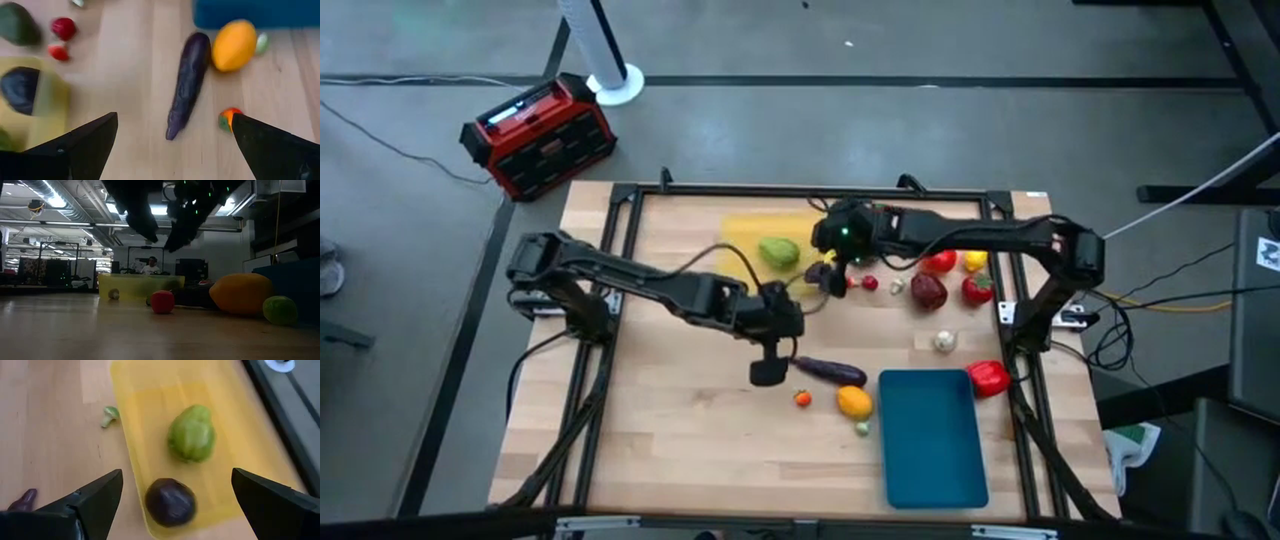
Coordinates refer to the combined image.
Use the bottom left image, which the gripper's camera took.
Question: How much jaw opening does the green pepper at (193,433) require, in millimetres? Tell me briefly.
Answer: I'd estimate 69 mm.

Question: How much distance separates the camera from the green pepper at (193,433), in millimetres? Tell me briefly.
Answer: It's roughly 230 mm from the lens.

